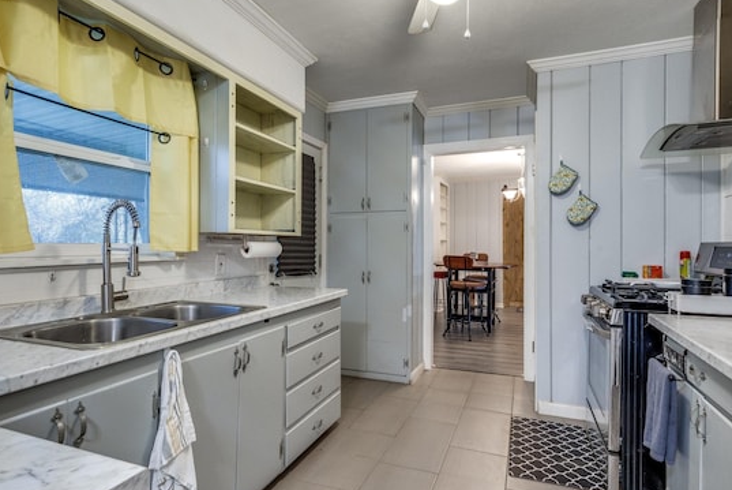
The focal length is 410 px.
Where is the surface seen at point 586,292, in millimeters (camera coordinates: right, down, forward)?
(1553, 337, 2900)

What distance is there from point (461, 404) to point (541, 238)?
4.59ft

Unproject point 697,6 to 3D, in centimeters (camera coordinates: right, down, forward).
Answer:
(185, -133, 233)

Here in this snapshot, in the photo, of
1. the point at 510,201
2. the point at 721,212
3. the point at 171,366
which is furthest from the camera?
the point at 510,201

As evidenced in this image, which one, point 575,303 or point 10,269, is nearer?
point 10,269

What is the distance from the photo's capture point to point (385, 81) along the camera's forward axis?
11.0ft

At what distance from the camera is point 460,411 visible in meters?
3.02

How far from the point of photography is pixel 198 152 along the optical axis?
86.2 inches

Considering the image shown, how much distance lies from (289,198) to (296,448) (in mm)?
1553

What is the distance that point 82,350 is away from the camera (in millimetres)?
1149

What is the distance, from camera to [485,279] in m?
5.88

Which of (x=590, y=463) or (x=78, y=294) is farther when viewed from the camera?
(x=590, y=463)

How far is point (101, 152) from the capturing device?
6.11 feet

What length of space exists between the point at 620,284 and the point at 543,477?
1.21 meters

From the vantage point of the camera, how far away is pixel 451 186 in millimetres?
8470

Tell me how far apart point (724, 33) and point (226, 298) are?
2.92 m

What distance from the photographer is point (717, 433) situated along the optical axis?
1191mm

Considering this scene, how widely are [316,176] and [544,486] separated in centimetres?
292

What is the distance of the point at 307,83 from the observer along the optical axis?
11.2 ft

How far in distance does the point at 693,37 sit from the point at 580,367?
2.23 metres

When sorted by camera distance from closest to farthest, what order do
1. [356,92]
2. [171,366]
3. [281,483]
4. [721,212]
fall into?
1. [171,366]
2. [281,483]
3. [721,212]
4. [356,92]

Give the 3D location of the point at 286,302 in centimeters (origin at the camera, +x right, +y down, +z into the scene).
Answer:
(-41, 30, 211)

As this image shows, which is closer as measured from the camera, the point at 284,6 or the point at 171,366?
the point at 171,366
